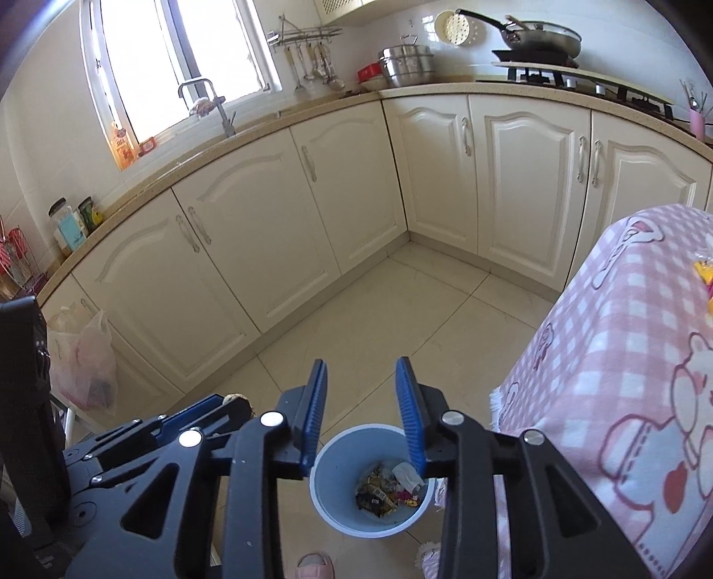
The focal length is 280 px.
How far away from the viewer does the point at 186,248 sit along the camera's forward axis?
727 millimetres

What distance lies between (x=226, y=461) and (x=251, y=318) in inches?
39.87

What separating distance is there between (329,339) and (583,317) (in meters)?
0.960

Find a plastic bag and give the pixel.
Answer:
[85,356]

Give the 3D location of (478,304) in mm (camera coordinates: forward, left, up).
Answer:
(1011, -470, -24)

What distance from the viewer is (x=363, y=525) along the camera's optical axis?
45.7 cm

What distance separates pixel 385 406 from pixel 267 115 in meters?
1.440

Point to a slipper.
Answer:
(312, 566)

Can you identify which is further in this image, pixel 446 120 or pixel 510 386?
pixel 446 120

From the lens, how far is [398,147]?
1.047m

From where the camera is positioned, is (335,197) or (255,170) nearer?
(255,170)

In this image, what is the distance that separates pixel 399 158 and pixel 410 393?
47.20 inches

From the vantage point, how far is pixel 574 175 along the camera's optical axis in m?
0.556

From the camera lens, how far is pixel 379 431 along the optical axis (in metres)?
0.523

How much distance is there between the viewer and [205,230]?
74.7cm

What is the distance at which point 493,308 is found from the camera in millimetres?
977

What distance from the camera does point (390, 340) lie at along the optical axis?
0.999 metres

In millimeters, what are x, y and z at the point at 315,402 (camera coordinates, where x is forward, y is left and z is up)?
(92, 16, -37)

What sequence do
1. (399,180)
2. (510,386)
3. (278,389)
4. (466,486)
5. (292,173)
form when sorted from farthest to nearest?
(399,180) → (278,389) → (292,173) → (510,386) → (466,486)
